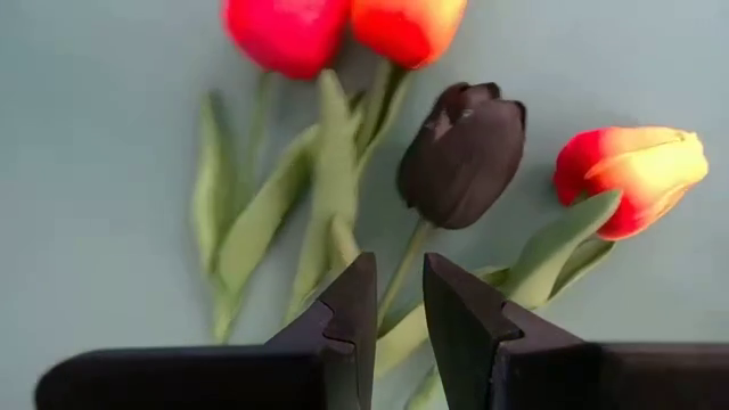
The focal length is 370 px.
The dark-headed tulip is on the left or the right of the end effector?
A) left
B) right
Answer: B
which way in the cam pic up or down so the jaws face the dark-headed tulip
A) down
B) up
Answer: B
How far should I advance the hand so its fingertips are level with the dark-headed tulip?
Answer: 1.2cm
